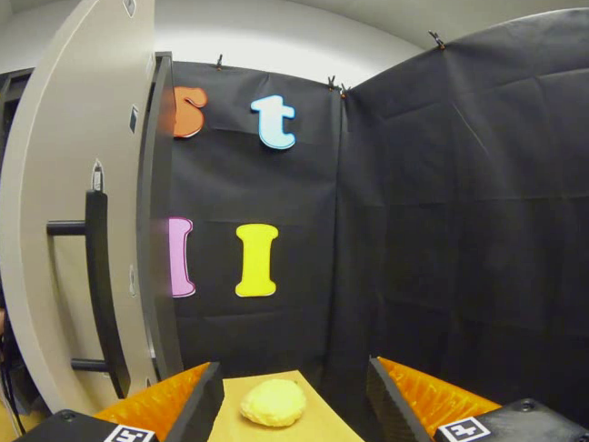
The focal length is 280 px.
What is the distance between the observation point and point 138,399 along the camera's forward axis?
0.258 ft

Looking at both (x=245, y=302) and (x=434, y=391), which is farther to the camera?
(x=245, y=302)

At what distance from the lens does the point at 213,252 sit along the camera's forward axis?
843 mm

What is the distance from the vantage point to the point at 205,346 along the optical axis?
0.818 meters

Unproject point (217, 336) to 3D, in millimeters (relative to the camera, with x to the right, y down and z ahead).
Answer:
(-262, 438, 834)

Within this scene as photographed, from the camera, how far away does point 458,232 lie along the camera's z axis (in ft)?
1.901

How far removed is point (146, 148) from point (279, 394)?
607 mm

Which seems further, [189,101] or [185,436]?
[189,101]

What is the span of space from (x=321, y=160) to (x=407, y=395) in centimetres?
92.0

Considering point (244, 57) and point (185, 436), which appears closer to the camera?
point (185, 436)

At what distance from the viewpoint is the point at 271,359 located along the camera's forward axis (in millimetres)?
886

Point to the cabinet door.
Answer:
(64, 198)

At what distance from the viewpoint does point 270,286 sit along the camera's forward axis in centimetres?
90.0

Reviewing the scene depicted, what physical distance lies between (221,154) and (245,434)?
2.915 feet

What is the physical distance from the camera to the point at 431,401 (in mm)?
78

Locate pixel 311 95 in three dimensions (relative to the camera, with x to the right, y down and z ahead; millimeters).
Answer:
(65, -537, 928)

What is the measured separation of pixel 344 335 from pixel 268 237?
466 mm

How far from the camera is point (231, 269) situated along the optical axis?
0.861m
